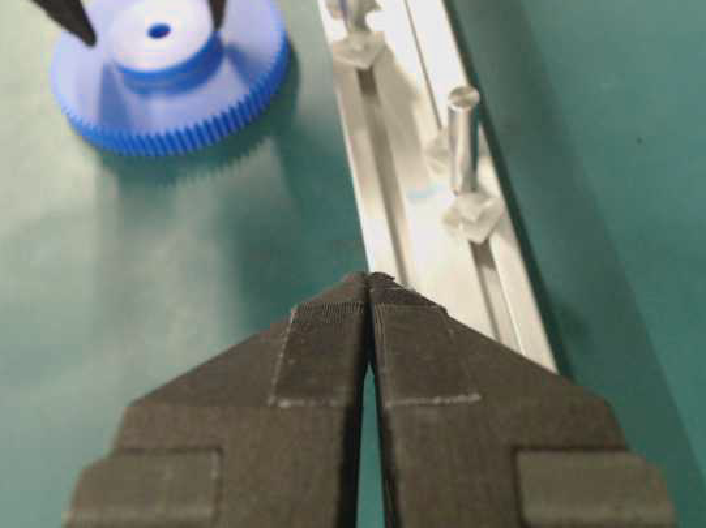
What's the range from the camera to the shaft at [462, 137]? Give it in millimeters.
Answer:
It's 307 mm away.
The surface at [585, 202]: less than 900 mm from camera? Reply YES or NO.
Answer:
YES
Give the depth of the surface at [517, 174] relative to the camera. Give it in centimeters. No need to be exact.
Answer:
The depth is 37 cm.
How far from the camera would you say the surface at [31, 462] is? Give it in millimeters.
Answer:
Approximately 328 mm.
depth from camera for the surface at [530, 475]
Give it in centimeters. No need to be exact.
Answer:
Its depth is about 8 cm.
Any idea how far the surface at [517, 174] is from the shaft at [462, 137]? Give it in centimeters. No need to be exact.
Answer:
I get 7 cm.
